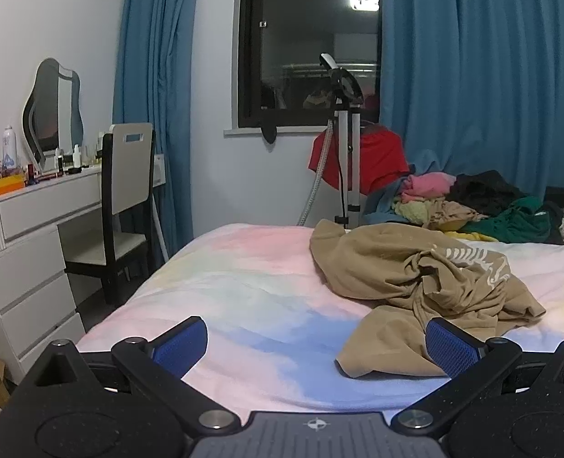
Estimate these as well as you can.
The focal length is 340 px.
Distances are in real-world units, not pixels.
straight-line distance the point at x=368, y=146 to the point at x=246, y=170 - 0.73m.
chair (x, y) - x=124, y=204
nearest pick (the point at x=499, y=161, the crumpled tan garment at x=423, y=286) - The crumpled tan garment at x=423, y=286.
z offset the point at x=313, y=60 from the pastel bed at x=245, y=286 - 1.19m.
